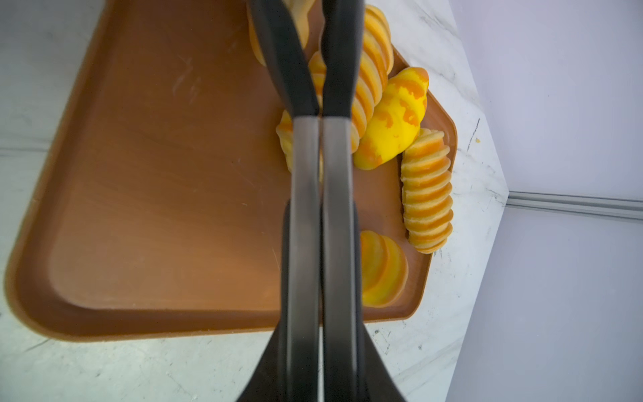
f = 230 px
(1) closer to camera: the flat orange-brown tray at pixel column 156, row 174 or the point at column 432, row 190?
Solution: flat orange-brown tray at pixel column 156, row 174
